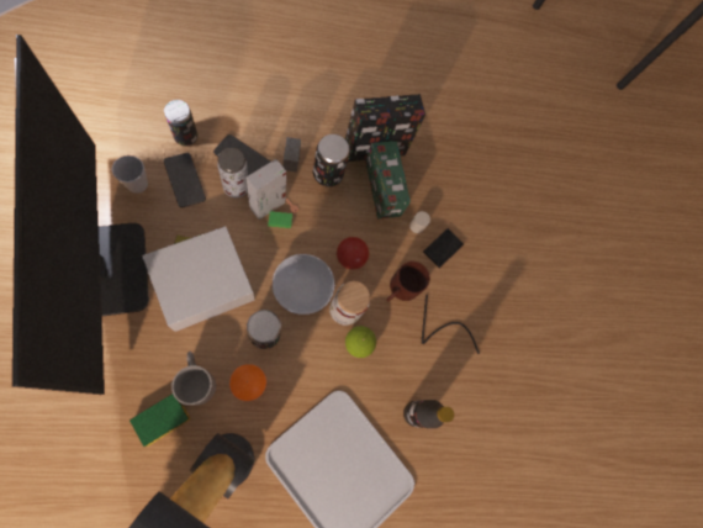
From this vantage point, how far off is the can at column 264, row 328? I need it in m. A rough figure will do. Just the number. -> 1.1
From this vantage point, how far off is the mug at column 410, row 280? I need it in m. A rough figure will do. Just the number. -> 1.3
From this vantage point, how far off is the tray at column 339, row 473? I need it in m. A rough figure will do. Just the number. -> 1.1
